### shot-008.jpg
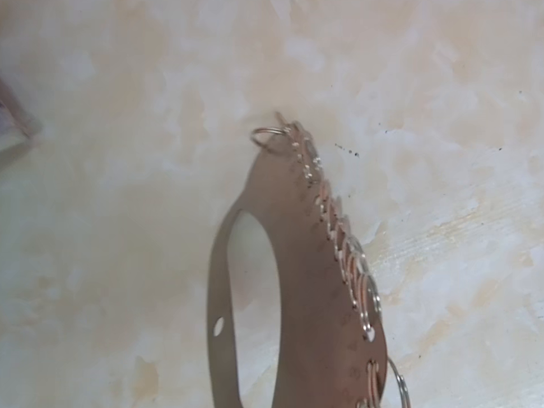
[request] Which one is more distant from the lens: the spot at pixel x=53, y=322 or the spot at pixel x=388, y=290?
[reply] spot at pixel x=53, y=322
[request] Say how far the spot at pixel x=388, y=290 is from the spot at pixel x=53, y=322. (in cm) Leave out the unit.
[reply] 18.4
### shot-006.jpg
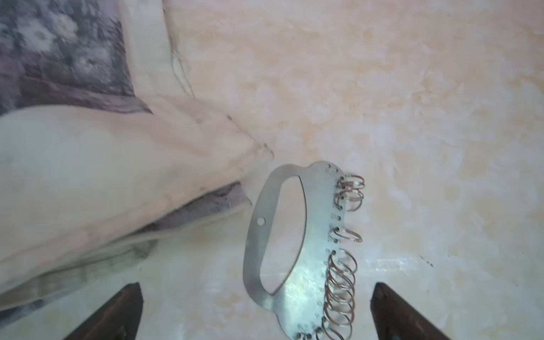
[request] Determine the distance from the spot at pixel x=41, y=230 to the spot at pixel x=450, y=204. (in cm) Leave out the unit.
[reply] 33.8
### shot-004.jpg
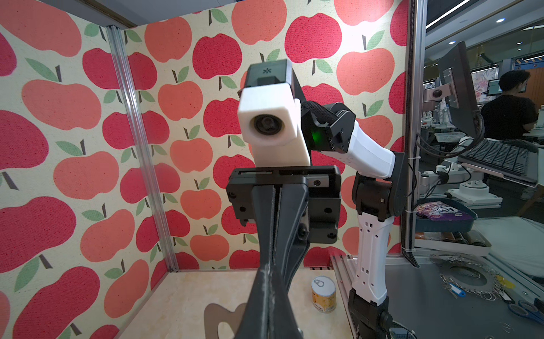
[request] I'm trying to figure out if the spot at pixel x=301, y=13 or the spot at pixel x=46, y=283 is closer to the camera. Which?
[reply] spot at pixel x=46, y=283
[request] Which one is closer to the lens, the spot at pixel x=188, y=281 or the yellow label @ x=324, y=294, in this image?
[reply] yellow label @ x=324, y=294
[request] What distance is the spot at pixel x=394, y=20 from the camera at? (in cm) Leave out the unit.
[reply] 62.0
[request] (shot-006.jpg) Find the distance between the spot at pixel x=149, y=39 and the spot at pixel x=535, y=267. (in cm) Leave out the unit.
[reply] 44.9
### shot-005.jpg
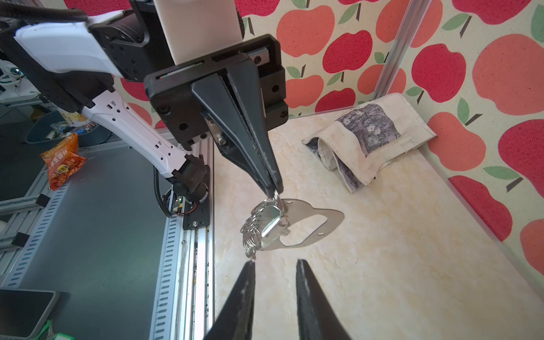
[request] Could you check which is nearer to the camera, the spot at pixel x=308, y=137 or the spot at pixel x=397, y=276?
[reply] spot at pixel x=397, y=276
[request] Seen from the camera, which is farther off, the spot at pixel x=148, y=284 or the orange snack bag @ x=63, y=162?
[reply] orange snack bag @ x=63, y=162
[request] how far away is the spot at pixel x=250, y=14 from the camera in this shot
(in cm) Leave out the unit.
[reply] 53.7
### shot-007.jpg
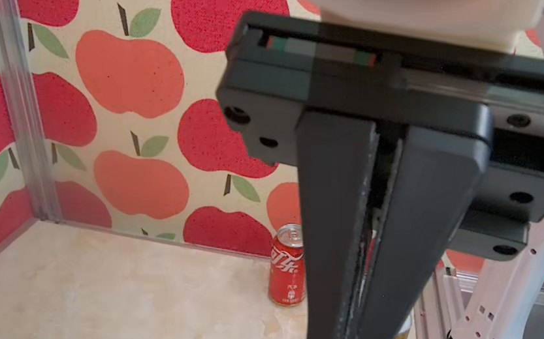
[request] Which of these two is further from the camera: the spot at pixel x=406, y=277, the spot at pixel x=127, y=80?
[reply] spot at pixel x=127, y=80
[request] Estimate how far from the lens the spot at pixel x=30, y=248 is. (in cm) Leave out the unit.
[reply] 81.3
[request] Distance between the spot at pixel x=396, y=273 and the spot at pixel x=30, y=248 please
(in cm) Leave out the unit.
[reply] 85.2
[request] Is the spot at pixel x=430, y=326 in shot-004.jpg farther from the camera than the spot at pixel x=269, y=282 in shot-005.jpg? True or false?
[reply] True
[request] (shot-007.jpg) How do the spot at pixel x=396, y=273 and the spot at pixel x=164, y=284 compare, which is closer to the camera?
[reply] spot at pixel x=396, y=273
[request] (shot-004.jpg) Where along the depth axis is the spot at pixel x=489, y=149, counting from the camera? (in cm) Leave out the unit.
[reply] 59.3
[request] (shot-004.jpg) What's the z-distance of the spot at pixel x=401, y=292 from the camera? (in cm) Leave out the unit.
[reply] 61.8
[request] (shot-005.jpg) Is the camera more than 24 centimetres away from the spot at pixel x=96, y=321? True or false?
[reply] True
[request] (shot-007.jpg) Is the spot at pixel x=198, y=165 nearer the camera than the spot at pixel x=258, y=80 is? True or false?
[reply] False
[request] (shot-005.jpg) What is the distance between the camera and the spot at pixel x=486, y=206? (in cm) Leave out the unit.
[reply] 51.9
